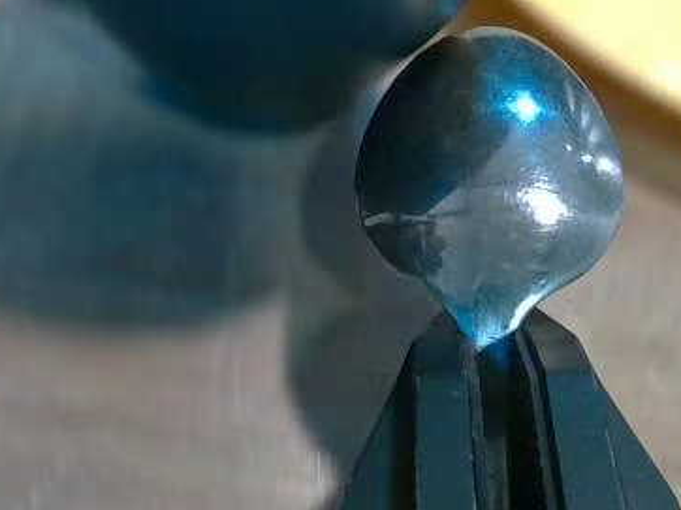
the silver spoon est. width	42 mm
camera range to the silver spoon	104 mm
